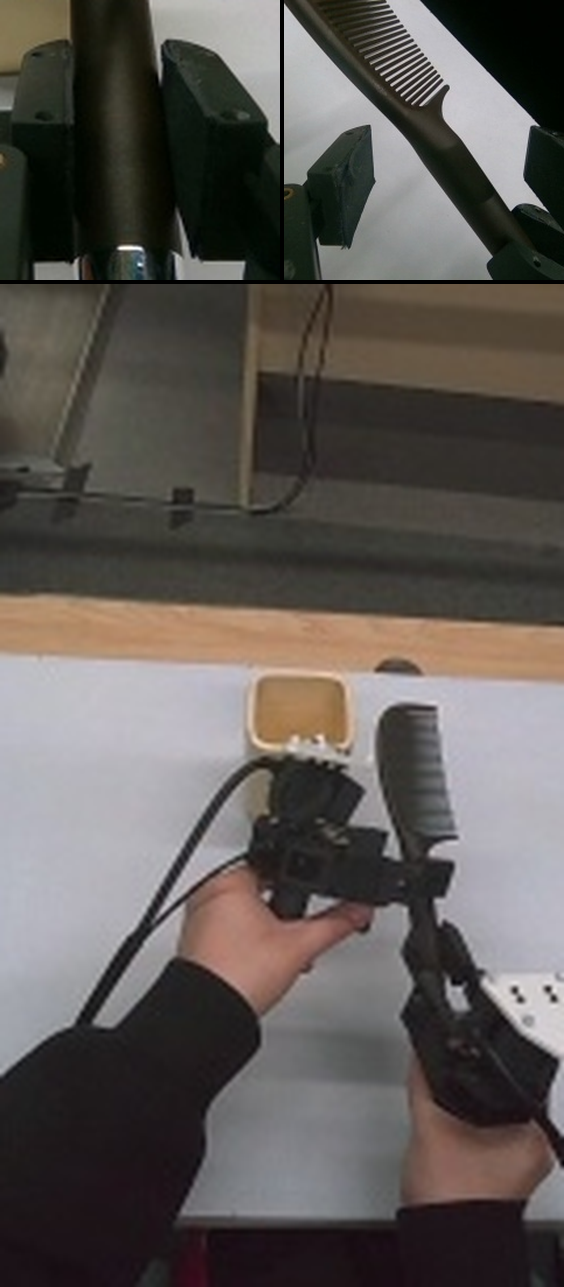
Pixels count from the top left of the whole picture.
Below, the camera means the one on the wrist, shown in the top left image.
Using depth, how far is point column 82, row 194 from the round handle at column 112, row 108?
0.6 inches
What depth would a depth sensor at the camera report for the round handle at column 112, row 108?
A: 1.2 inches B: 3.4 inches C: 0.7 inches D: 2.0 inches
B
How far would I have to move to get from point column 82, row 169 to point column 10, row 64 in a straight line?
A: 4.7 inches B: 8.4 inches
B
